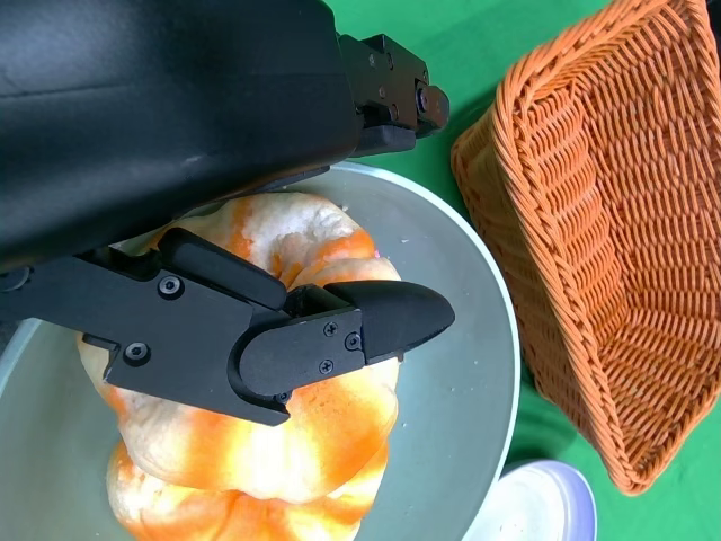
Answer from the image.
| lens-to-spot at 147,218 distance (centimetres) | 7.1 |
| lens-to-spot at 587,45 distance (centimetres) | 21.8 |
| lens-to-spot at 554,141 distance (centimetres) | 32.0 |
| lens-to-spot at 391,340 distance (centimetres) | 13.1 |
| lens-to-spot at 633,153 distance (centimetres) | 32.8 |
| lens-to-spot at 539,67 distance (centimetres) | 20.3 |
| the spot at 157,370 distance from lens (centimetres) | 9.4 |
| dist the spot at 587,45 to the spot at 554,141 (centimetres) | 10.6 |
